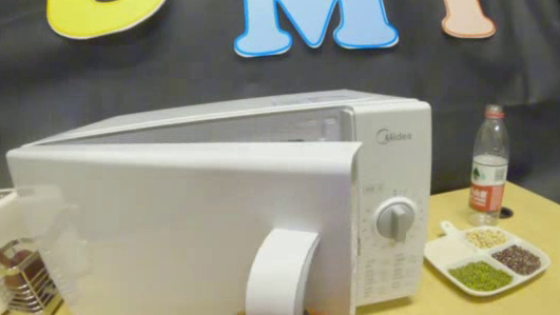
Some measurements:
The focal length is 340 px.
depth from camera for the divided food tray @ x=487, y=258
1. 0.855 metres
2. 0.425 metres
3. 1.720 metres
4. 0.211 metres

2. 0.425 metres

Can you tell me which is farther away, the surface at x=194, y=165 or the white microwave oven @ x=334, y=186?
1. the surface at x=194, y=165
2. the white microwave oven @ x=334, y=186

1. the surface at x=194, y=165

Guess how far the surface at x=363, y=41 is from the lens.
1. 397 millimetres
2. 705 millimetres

2. 705 millimetres

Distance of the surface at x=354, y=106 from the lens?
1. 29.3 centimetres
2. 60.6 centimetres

1. 29.3 centimetres

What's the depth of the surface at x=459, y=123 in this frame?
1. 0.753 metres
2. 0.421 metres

1. 0.753 metres

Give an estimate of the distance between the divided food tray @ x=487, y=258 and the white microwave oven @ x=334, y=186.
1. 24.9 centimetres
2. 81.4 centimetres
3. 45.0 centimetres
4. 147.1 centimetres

3. 45.0 centimetres

